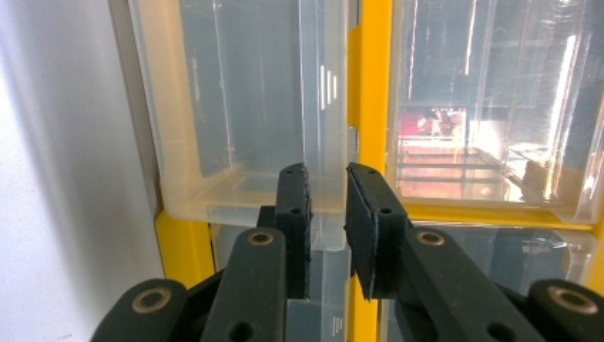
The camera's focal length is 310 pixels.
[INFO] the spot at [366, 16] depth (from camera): 11.3 cm
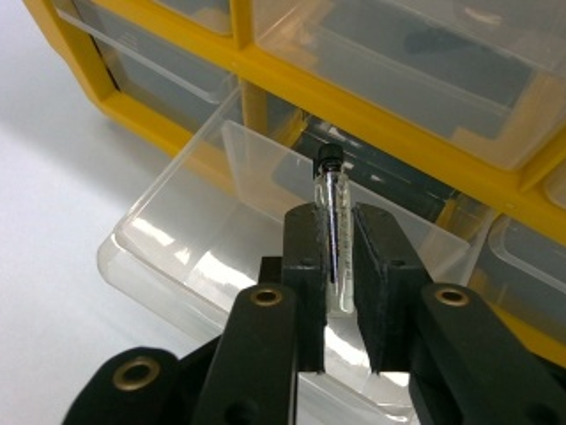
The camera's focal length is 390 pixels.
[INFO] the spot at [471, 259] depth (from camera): 13.5 cm
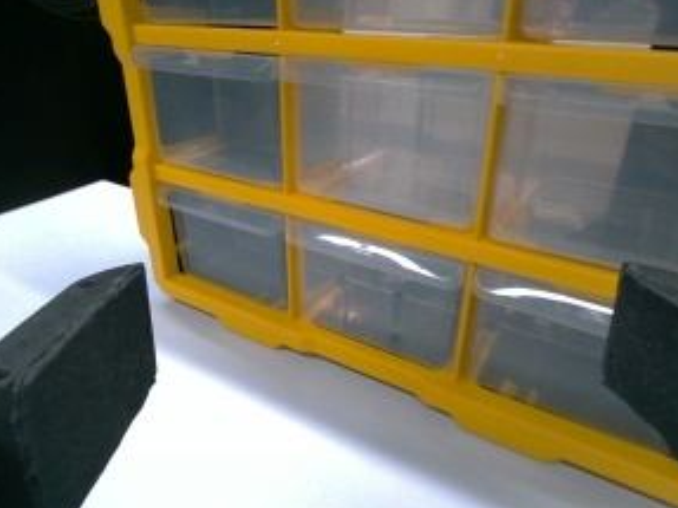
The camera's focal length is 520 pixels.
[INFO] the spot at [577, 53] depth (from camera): 20.7 cm
